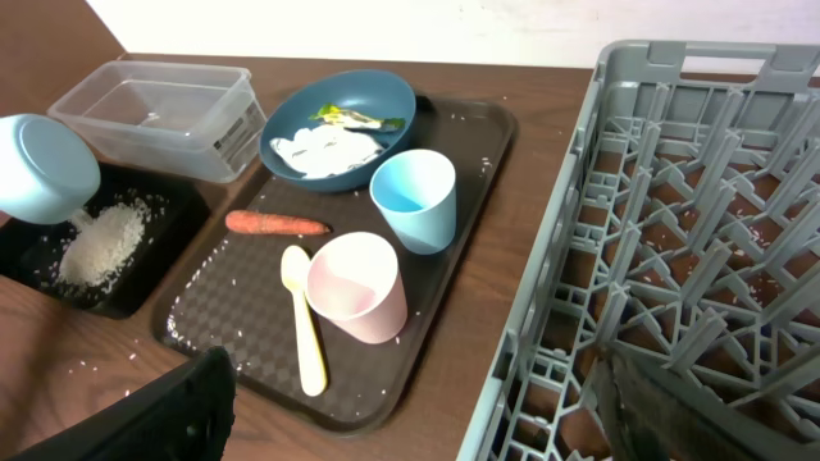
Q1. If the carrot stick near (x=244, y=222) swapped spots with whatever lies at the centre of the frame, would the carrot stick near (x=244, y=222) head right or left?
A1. right

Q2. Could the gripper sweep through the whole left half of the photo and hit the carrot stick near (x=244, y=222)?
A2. yes

